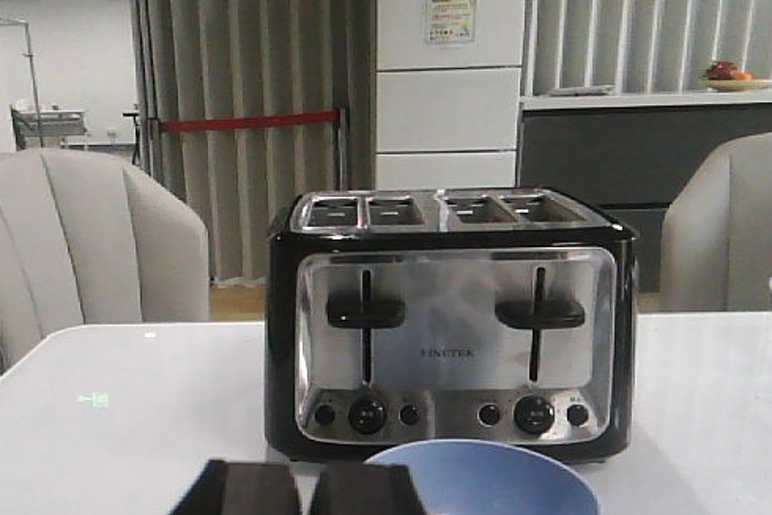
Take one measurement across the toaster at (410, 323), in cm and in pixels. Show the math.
Real span ≈ 24.8 cm
Endpoints: (267, 323), (634, 325)
Apparent span = √((634 - 267)² + (325 - 323)²) = 367 px
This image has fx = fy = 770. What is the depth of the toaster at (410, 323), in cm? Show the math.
Distance = focal length × real span / apparent span = 770 × 24.8 / 367 = 52.0 cm
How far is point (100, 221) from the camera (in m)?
1.591
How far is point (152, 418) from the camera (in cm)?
67.2
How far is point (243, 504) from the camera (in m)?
0.101
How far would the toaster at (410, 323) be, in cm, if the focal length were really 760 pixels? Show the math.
Distance = focal length × real span / apparent span = 760 × 24.8 / 367 = 51.4 cm
